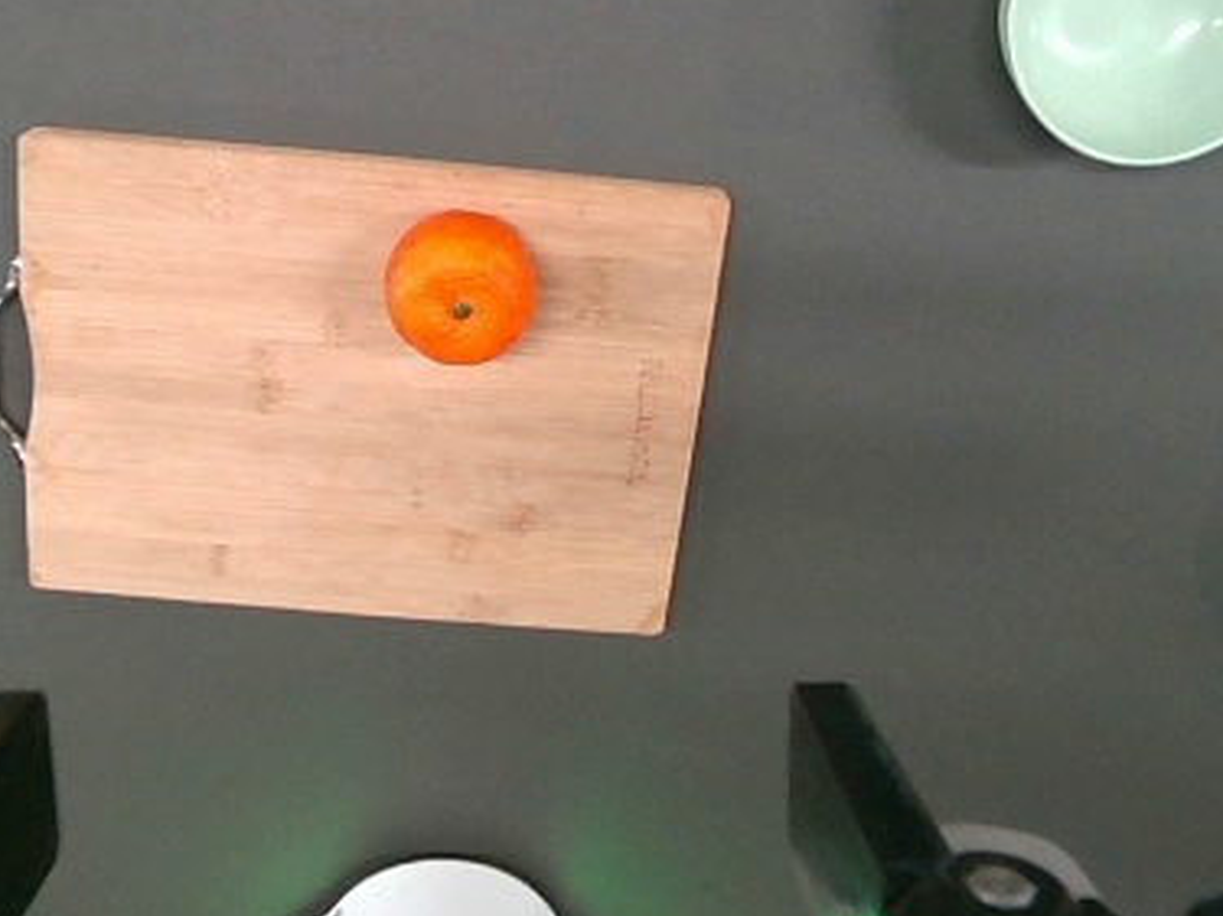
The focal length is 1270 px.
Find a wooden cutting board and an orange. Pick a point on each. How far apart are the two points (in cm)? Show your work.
Wooden cutting board: pixel (239, 441), depth ≈ 62.5 cm
Orange: pixel (464, 285), depth ≈ 54.3 cm
Difference in the image plane ≈ 13.7 cm
Depth difference = 62.5 − 54.3 = 8.2 cm
Distance = √(difference in the image plane² + depth difference²) = √(13.7² + 8.2²) = 16.0 cm
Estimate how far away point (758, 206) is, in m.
0.61
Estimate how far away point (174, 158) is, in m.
0.58
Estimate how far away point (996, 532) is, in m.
0.66
